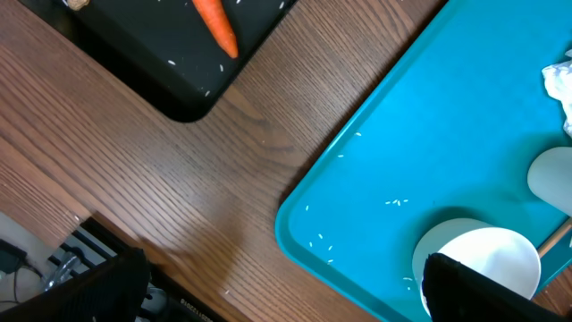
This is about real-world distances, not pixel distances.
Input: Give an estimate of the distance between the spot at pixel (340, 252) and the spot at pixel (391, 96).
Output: about 0.174 meters
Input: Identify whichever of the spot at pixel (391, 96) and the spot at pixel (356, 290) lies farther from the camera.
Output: the spot at pixel (356, 290)
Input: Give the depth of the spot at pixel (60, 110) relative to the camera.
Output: about 0.276 meters
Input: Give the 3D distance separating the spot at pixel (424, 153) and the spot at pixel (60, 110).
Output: about 0.362 meters
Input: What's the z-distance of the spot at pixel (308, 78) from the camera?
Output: about 0.277 meters
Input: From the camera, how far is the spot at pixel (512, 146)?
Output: about 0.297 meters
